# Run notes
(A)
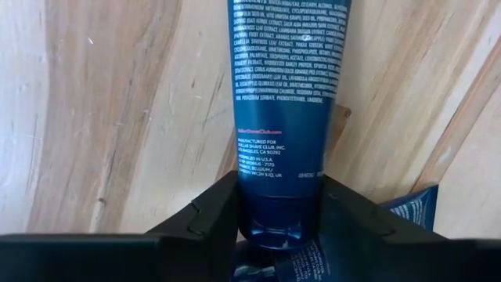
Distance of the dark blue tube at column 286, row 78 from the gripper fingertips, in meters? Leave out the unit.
0.050
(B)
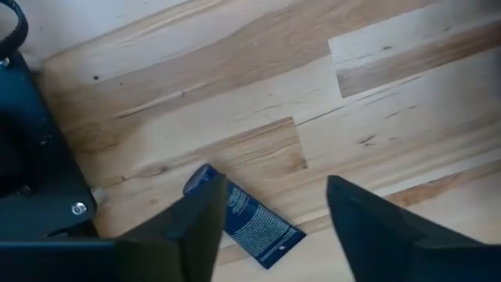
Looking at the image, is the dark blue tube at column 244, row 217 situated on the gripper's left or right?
left
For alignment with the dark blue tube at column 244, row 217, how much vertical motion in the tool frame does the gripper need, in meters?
0.071 down
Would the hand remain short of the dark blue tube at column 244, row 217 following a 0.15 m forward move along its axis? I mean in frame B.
No.
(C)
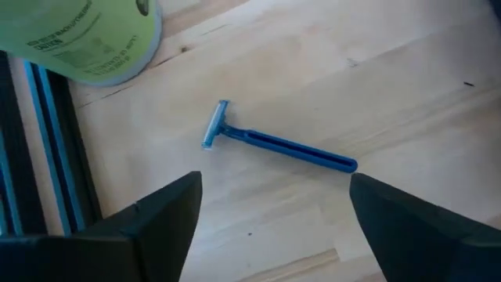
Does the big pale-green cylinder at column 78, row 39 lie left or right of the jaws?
left
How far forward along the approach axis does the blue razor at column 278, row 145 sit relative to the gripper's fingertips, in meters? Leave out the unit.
0.091
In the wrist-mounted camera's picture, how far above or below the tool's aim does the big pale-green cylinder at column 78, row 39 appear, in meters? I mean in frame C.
0.063 up
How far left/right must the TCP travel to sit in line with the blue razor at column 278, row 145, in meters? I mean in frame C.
0.011 to the right
